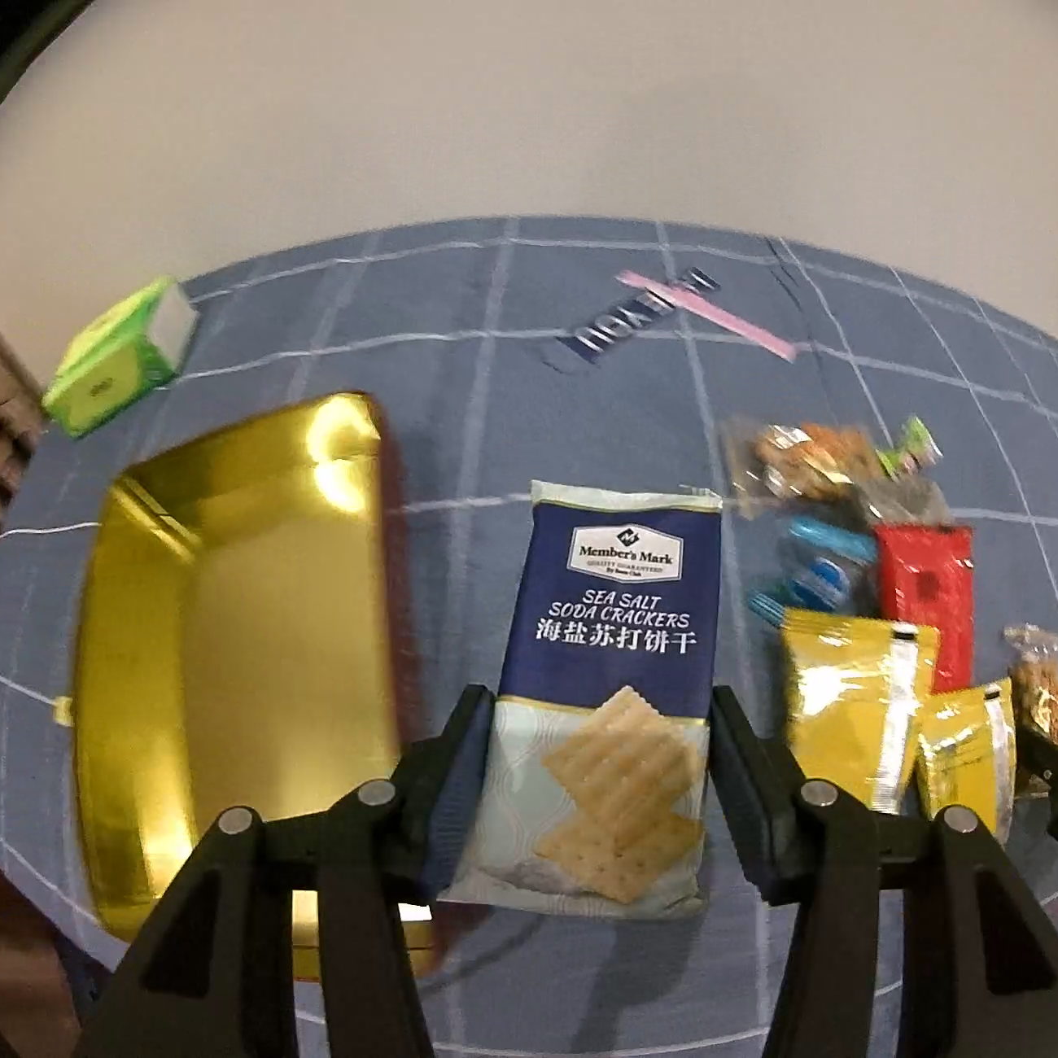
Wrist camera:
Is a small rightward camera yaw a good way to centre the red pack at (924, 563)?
yes
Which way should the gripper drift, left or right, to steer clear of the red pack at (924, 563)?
left
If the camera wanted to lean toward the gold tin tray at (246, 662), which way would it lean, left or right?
left
